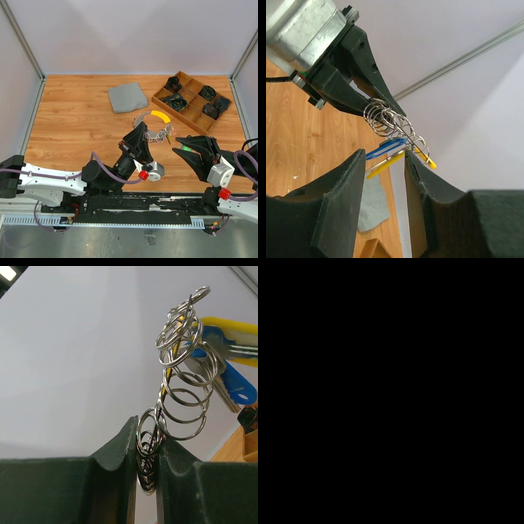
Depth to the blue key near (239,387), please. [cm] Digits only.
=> 10.3
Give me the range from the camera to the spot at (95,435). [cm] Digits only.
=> 77.6
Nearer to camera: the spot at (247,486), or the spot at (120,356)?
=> spot at (247,486)
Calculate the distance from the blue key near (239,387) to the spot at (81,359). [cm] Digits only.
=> 70.5
